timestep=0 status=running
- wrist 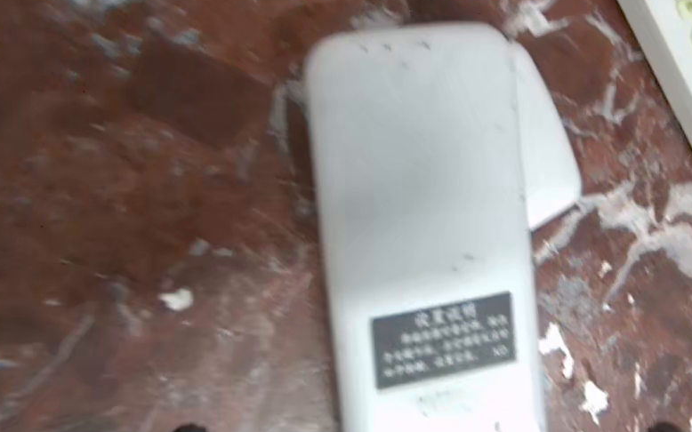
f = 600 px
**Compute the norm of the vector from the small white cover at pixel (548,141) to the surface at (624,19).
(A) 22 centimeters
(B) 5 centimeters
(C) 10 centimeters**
B

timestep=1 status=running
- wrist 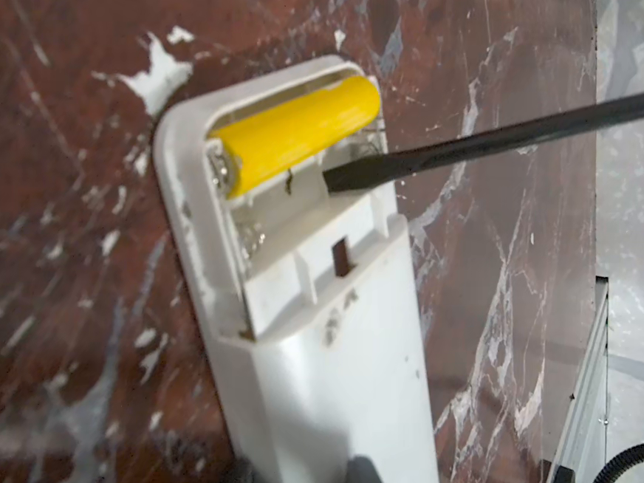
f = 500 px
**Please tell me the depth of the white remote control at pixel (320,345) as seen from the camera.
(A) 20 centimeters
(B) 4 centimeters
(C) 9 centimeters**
C

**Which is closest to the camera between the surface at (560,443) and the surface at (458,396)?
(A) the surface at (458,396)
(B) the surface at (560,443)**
A

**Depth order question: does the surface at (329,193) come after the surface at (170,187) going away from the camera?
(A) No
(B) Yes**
B

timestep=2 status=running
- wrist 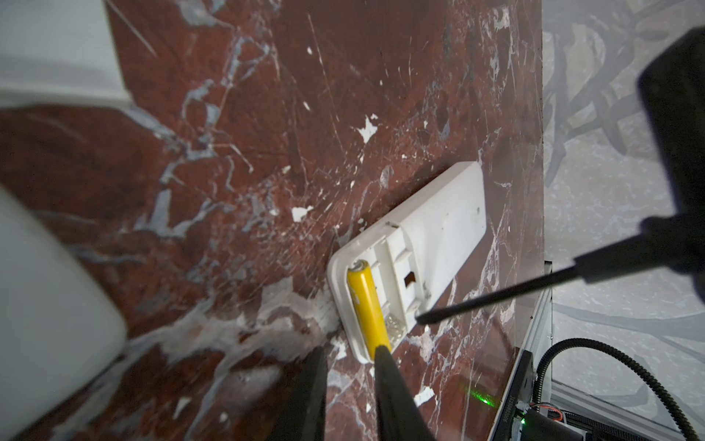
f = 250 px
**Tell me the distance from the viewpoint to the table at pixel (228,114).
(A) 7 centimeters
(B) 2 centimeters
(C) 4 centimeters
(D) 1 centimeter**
A

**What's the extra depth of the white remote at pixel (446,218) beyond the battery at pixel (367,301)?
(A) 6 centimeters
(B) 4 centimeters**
B

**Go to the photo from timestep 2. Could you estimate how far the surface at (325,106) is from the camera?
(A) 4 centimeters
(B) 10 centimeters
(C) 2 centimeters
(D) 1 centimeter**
B

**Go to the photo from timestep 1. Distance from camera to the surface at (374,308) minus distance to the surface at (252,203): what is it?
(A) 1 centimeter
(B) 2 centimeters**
B

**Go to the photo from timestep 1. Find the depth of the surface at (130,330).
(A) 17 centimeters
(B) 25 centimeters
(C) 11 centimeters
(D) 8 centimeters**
D

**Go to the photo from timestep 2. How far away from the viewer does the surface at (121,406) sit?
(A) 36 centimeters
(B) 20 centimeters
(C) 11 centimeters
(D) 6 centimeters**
D

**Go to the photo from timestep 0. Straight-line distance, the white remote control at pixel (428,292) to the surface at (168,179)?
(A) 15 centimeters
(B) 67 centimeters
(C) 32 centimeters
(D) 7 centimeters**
D

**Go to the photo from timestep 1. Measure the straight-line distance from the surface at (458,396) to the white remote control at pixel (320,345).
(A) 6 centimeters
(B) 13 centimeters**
B

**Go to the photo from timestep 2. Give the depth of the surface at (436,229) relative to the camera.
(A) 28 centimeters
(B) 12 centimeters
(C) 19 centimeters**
B

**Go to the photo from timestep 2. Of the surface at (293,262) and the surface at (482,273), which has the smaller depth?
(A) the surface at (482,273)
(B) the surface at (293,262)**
B

